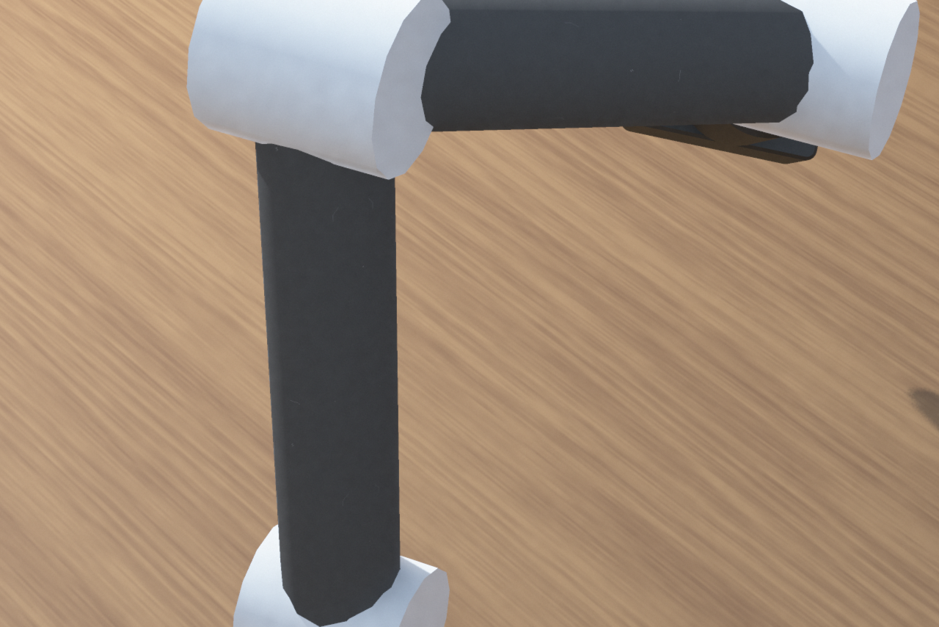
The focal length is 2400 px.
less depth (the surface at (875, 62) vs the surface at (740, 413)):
the surface at (875, 62)
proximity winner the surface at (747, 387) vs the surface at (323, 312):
the surface at (323, 312)
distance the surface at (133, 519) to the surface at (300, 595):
25cm
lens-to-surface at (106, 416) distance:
126cm
